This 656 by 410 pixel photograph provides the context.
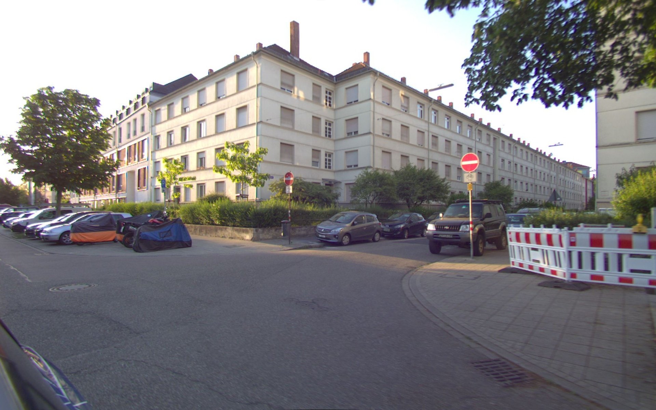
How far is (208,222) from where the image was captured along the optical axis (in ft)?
62.1

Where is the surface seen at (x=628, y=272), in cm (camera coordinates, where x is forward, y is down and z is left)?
(593, 117, -531)

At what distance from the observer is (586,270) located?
20.6 feet

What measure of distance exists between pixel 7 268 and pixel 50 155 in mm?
14798

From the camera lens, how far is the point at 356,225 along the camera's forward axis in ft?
52.7

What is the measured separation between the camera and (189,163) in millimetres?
34833

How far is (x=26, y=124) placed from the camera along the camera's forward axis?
1954 centimetres

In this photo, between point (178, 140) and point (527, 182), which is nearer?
point (178, 140)

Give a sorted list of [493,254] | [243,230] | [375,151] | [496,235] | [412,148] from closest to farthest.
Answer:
[493,254], [496,235], [243,230], [375,151], [412,148]

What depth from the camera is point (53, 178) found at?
20.8 meters

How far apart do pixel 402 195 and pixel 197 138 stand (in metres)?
20.7

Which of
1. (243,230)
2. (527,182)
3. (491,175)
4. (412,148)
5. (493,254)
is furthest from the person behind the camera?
(527,182)

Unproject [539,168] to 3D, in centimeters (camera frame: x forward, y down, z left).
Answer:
(7333, -739, -4661)

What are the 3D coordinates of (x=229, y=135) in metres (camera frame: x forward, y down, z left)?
(29.97, -5.81, 8.21)

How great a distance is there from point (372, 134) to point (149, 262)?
2438cm

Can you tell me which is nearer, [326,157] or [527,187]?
[326,157]

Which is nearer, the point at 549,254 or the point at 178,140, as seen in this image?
the point at 549,254

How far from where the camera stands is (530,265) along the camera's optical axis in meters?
7.90

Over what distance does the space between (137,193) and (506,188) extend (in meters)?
47.7

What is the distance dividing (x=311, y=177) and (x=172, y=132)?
17.3 m

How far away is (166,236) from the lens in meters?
13.6

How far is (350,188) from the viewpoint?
2671 centimetres

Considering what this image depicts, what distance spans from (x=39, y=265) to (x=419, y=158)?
3370 centimetres
